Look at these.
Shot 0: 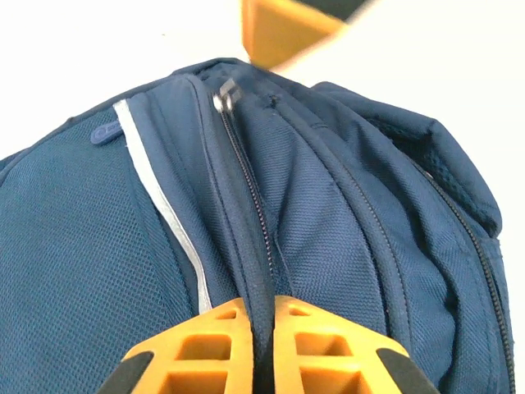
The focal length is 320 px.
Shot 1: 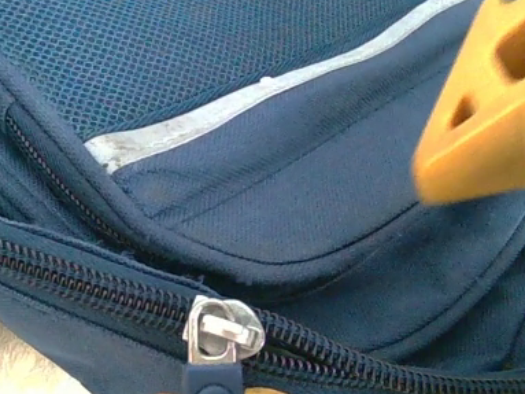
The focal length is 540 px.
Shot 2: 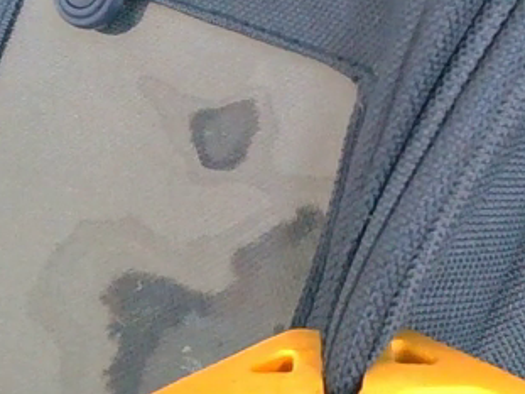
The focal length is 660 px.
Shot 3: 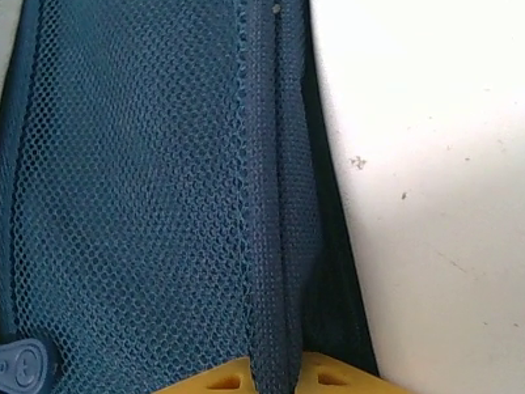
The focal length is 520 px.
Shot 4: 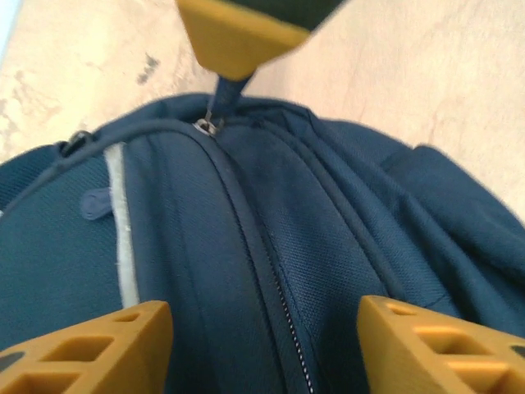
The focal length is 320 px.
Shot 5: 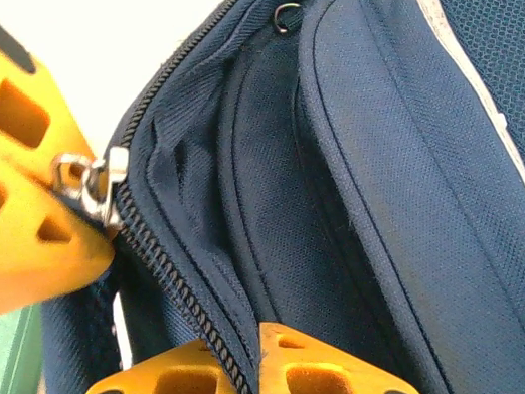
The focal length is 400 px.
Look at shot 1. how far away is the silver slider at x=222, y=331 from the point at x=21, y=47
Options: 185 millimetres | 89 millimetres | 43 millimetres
89 millimetres
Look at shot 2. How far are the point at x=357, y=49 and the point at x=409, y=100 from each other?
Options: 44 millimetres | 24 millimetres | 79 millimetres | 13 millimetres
44 millimetres
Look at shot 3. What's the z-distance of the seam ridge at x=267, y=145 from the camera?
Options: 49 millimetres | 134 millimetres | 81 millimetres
81 millimetres
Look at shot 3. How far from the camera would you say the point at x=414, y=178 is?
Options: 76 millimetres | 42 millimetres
76 millimetres
